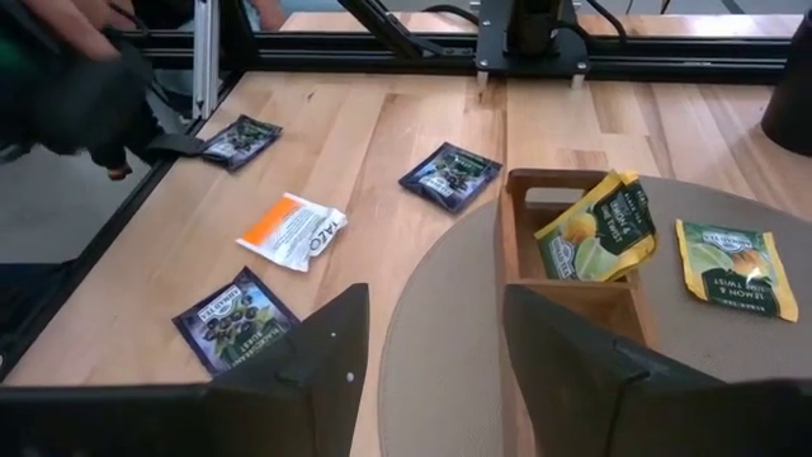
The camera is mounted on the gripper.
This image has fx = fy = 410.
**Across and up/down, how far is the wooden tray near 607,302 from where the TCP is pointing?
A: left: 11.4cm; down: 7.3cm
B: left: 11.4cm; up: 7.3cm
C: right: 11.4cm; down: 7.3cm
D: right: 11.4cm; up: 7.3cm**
C: right: 11.4cm; down: 7.3cm

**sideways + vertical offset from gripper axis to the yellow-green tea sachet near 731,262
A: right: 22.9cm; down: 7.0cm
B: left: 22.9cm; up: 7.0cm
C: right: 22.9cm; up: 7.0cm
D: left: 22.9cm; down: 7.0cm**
A: right: 22.9cm; down: 7.0cm

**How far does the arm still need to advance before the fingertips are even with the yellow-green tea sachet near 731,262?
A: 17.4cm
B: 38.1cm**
A: 17.4cm

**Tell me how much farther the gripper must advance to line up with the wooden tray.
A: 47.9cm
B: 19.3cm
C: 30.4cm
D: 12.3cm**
D: 12.3cm

